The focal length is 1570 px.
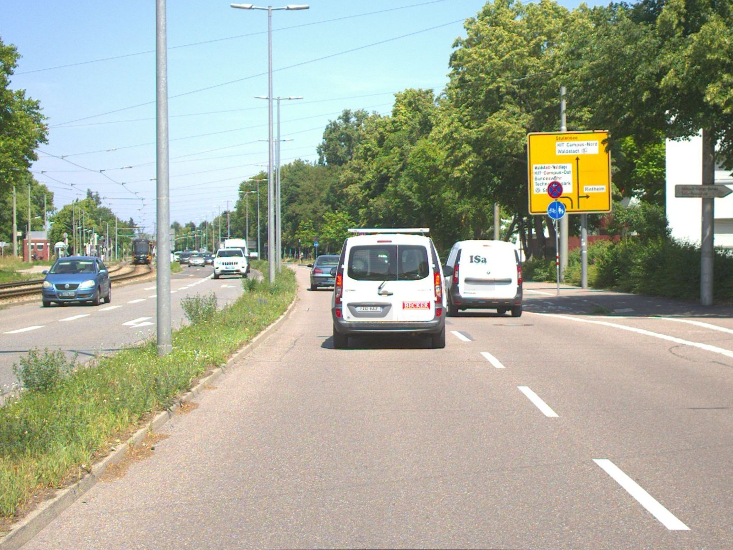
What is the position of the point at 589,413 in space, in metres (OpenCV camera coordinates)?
(2.11, 1.30, 14.81)

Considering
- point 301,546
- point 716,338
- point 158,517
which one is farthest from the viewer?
point 716,338

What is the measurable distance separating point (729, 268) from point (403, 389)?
2736 centimetres

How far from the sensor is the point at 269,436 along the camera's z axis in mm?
12718

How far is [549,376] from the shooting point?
61.5 feet

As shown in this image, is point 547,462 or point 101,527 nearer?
point 101,527

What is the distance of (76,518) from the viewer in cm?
884

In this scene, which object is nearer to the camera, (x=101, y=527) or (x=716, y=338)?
(x=101, y=527)

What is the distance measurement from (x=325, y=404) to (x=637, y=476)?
5.10 meters

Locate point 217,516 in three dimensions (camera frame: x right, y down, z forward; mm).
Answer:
(-858, 1383, 9063)

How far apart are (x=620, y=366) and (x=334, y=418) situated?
7057 mm

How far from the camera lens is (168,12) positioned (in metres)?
19.5

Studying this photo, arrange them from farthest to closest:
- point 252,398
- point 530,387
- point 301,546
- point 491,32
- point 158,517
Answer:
1. point 491,32
2. point 530,387
3. point 252,398
4. point 158,517
5. point 301,546

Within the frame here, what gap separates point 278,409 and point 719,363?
27.1ft

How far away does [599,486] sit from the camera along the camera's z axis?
10338 mm

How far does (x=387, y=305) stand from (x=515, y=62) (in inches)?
1927

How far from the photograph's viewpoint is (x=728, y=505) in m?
9.46

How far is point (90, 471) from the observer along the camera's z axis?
9.89 m

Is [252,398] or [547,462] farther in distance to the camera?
[252,398]

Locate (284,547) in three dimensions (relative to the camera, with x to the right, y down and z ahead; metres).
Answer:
(-0.43, 1.40, 8.15)

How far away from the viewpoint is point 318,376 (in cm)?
1852

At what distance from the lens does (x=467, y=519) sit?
889 centimetres

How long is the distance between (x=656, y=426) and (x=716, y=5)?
25.4 metres
